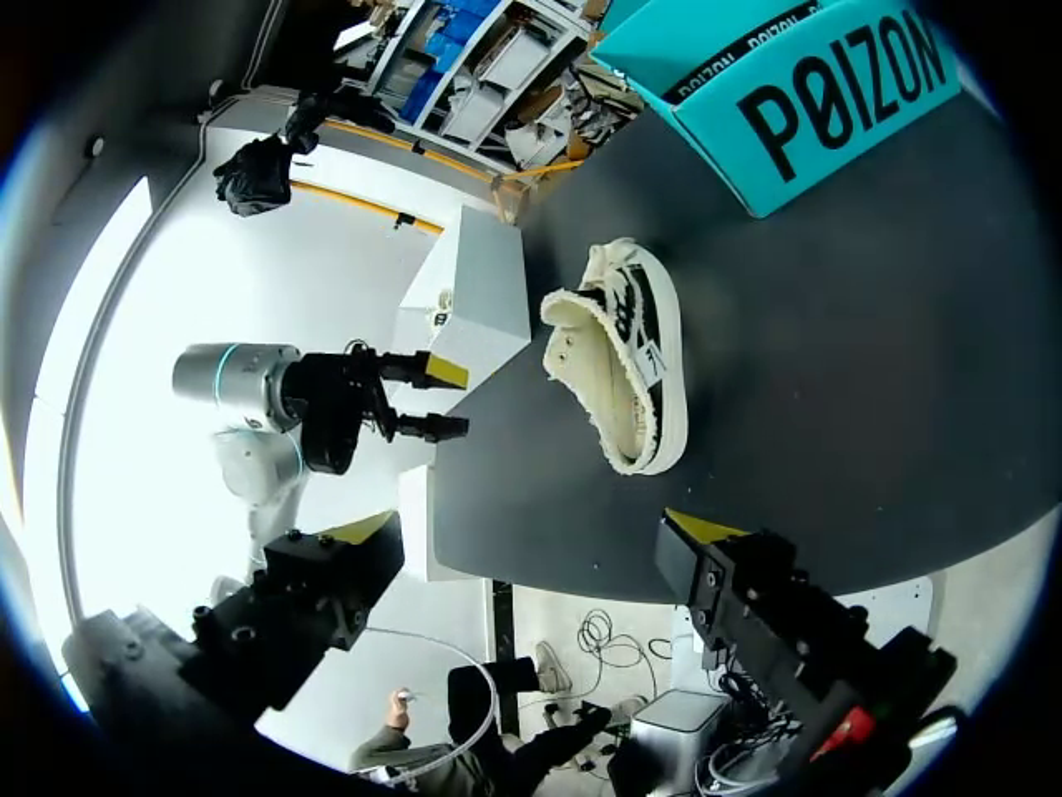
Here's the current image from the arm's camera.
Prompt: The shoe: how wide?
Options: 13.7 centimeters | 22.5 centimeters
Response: 13.7 centimeters

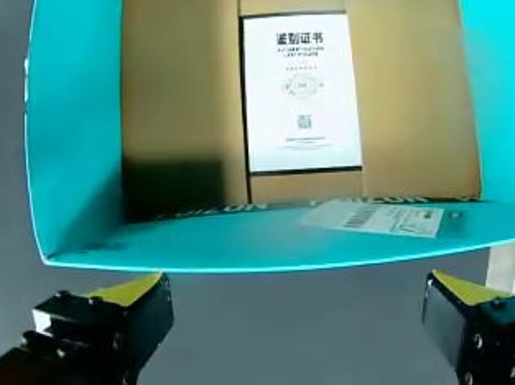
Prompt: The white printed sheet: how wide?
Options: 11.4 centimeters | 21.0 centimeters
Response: 11.4 centimeters

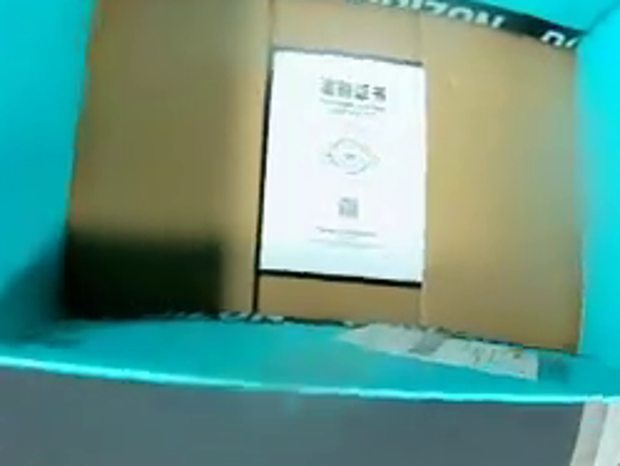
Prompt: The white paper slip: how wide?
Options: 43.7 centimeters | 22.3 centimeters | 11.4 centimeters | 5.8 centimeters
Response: 11.4 centimeters

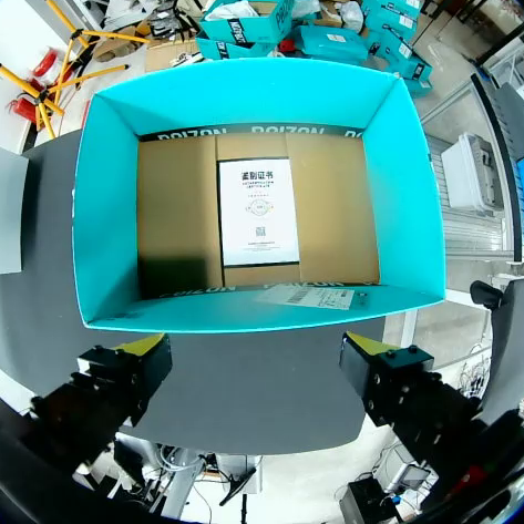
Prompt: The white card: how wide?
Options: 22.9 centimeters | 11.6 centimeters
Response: 11.6 centimeters

